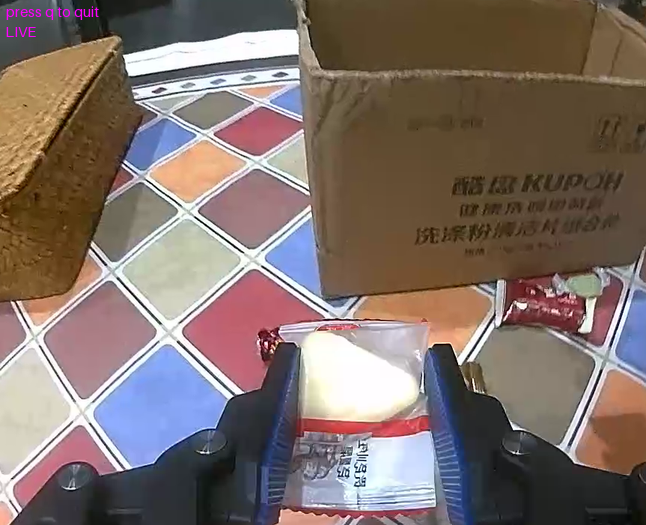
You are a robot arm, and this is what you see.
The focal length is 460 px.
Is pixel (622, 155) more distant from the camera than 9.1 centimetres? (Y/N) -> Y
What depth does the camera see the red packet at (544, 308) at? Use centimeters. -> 24.7 centimetres
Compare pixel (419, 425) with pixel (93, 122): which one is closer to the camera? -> Pixel (419, 425)
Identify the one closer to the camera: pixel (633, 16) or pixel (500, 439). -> Pixel (500, 439)
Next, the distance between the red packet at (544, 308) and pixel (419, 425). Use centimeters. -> 17.9 centimetres
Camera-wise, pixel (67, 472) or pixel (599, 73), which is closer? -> Pixel (67, 472)
